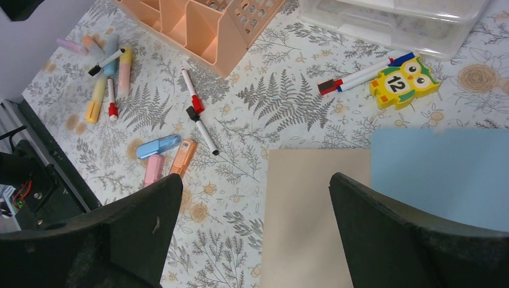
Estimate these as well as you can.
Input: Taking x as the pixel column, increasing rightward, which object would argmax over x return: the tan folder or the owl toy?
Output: the owl toy
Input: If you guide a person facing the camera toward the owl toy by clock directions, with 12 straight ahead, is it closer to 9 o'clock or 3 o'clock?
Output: 9 o'clock
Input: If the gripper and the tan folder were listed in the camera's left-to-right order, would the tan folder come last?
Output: yes
